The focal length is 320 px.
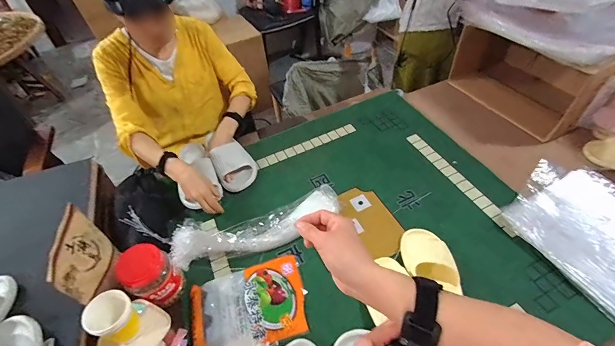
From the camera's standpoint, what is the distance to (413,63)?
133.9 cm

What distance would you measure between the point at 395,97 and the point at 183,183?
0.77 meters

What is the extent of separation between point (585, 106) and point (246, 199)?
40.05 inches

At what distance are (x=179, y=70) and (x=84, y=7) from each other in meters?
1.31

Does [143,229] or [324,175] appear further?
[324,175]

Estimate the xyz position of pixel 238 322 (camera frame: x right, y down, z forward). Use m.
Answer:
(-0.142, 0.309, 0.672)

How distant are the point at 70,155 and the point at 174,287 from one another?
1859 millimetres

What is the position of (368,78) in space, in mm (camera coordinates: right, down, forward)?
(269, -420, 1417)

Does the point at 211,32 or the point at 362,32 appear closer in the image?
the point at 211,32

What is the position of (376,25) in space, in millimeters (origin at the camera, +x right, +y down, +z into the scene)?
(568, -1215, 2621)

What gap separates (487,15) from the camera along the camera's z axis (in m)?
0.97

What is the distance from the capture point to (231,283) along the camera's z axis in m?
0.73

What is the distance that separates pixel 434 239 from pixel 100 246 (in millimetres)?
723

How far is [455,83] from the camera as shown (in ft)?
3.78

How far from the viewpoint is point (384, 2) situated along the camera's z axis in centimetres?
238.6

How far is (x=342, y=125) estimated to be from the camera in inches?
42.26

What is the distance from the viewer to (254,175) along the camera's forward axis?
0.96 meters

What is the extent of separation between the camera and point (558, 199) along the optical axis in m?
0.80

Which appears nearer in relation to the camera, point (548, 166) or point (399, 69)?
point (548, 166)

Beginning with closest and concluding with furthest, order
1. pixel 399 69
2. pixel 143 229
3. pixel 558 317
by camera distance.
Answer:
pixel 558 317
pixel 143 229
pixel 399 69

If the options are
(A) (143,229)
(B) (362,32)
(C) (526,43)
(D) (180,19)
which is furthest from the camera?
(B) (362,32)

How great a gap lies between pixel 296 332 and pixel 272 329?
0.161 feet

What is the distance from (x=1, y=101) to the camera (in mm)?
1154
